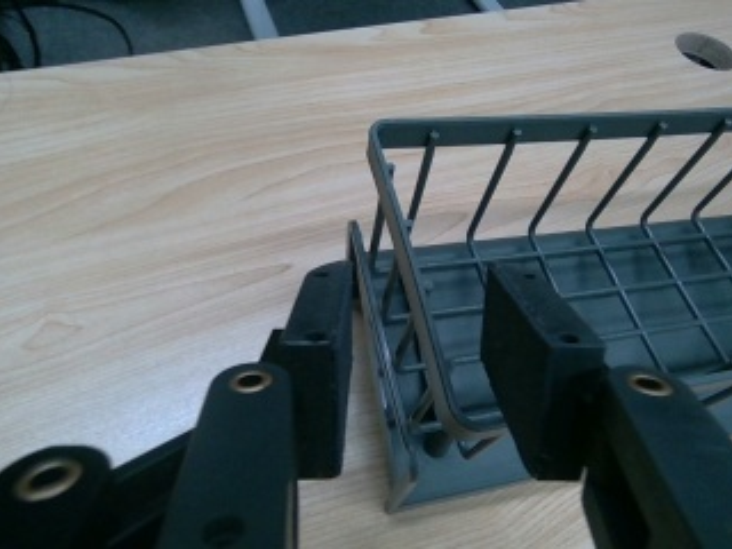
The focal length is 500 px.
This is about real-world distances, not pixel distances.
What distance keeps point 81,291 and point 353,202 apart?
0.136m

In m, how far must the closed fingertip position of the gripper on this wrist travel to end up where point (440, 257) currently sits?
0.130

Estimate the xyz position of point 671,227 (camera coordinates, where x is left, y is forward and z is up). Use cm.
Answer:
(-15.7, 25.2, 2.4)

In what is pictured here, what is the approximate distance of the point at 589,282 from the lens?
0.780ft

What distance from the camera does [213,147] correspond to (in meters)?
0.276

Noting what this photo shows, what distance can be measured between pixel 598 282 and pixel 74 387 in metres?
0.236

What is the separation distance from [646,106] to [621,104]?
0.062 feet

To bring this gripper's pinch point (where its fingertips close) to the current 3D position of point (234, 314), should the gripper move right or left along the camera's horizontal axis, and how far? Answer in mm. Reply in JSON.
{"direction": "left", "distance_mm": 69}

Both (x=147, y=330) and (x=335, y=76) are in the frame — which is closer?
(x=147, y=330)

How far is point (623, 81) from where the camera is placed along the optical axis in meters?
0.356

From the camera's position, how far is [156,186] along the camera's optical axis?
257 mm

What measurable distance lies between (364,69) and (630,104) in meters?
0.185

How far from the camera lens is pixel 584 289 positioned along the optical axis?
0.235m

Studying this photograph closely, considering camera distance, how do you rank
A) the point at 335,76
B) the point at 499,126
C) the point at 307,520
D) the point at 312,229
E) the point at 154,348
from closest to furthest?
the point at 499,126, the point at 307,520, the point at 154,348, the point at 312,229, the point at 335,76

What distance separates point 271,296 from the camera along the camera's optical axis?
0.229m

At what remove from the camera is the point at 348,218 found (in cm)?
26.0

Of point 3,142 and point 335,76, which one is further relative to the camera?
point 335,76

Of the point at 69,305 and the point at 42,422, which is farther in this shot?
the point at 69,305

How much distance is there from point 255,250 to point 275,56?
0.155 meters

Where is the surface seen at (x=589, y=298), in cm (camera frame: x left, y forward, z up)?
(-10.5, 23.2, -1.1)

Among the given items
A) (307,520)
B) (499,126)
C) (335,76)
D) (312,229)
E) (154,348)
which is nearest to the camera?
(499,126)

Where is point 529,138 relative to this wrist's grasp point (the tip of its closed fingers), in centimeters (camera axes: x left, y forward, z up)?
(-4.2, 4.7, 5.2)

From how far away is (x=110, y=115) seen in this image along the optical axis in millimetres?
280

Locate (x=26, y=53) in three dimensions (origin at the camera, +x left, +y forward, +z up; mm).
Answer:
(916, 1337, 595)

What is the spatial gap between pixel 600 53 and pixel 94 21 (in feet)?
5.016

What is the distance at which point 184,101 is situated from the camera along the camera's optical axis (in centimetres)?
29.2

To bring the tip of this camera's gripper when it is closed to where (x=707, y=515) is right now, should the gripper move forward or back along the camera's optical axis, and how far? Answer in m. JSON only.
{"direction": "back", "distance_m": 0.065}
